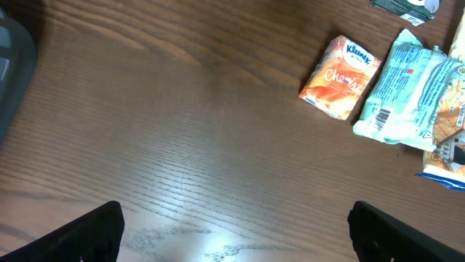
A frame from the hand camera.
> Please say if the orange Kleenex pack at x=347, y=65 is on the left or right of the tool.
right
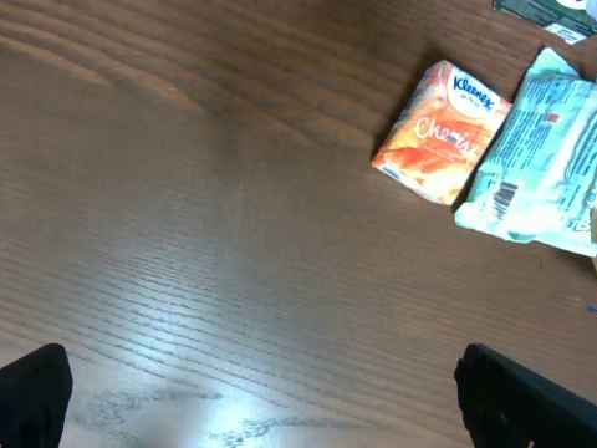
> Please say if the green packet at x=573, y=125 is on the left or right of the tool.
right
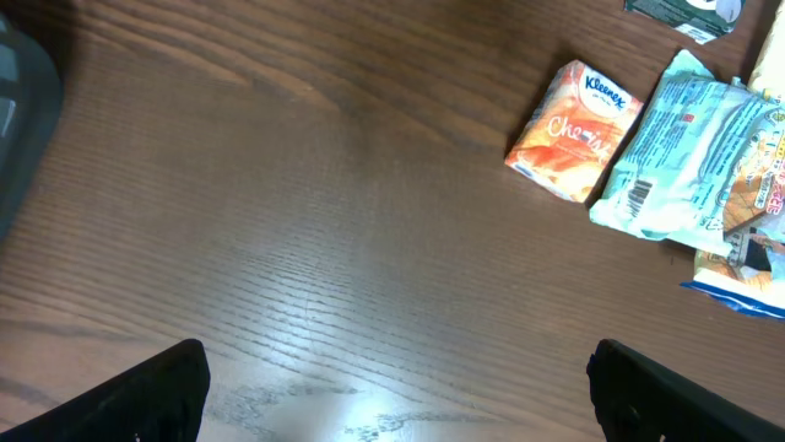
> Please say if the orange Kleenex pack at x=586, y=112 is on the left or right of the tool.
right
